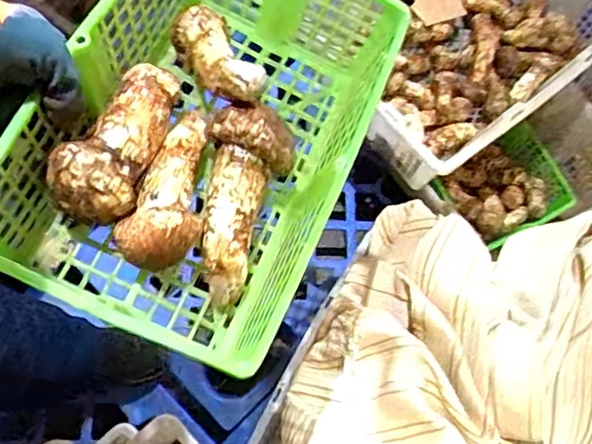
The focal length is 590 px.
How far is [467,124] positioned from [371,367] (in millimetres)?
446

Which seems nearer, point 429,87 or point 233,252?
point 233,252

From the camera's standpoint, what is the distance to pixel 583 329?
32.67 inches

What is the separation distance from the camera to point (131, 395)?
0.993m

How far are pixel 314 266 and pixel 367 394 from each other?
0.348 m

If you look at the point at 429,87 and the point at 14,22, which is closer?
the point at 14,22

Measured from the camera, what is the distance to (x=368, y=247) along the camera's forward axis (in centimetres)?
96.3

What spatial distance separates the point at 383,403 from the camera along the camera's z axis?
32.33 inches

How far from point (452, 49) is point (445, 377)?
1.897 ft

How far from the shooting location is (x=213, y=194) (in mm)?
461

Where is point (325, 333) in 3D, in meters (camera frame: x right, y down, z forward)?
(0.045, 0.171, 0.912)

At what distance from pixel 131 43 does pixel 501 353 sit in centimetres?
65.9

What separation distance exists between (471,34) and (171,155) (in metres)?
0.745

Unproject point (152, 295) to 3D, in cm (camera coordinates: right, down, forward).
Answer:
(-11.3, 5.8, 46.5)

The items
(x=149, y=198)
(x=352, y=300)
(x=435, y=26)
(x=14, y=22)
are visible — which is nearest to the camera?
(x=14, y=22)

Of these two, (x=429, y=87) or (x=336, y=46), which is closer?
(x=336, y=46)

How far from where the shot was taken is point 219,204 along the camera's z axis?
1.497ft

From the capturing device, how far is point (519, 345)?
2.800ft

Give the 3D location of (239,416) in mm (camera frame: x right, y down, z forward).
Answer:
(-94, 326, 992)

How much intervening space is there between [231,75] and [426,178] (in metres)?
0.598

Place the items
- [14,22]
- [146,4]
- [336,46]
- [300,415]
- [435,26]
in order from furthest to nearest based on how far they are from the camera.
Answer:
[435,26]
[300,415]
[336,46]
[146,4]
[14,22]

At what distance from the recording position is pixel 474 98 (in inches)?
39.89

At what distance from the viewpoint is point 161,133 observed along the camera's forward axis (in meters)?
0.475
